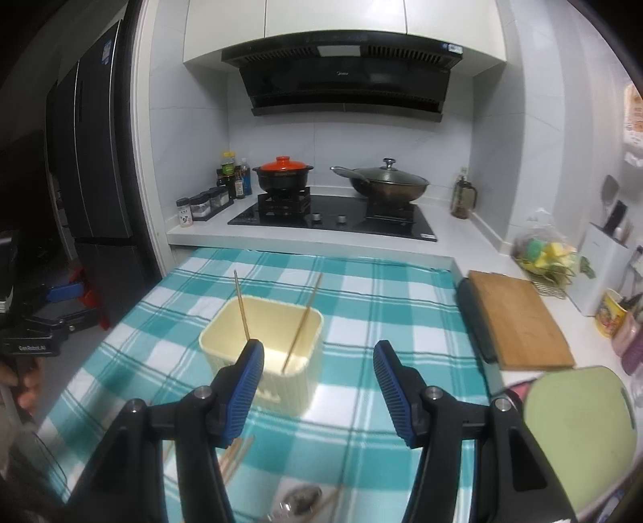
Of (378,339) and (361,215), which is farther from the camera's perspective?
(361,215)

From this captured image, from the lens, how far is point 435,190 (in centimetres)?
107.8

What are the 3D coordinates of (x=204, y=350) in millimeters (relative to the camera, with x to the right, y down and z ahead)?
(-153, 97, 301)

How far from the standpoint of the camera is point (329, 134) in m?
1.049

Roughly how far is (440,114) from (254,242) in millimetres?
952

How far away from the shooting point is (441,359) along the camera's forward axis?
42.2 centimetres

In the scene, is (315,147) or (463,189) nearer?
(463,189)

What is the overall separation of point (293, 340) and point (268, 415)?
13.8 cm

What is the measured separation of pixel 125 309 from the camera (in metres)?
1.124

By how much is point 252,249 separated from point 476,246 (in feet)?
2.518

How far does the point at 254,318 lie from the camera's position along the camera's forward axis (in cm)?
41.3

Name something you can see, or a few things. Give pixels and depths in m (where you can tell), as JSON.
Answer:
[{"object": "wok", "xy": [385, 185], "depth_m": 0.765}, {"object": "green mat", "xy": [579, 431]}, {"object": "orange-lidded pot", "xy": [285, 173], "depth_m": 0.874}, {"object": "hob", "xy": [333, 217], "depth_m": 0.901}, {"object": "wooden cutting board", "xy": [518, 322], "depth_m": 0.380}, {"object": "cream utensil holder", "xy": [263, 354]}]

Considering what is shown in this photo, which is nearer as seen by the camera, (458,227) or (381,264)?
(381,264)

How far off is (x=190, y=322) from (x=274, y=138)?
100.7 cm

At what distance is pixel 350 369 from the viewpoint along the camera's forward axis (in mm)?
417

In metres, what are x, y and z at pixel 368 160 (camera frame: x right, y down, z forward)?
(0.248, -0.570, 1.081)

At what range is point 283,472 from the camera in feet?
0.857

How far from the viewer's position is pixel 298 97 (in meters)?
0.884
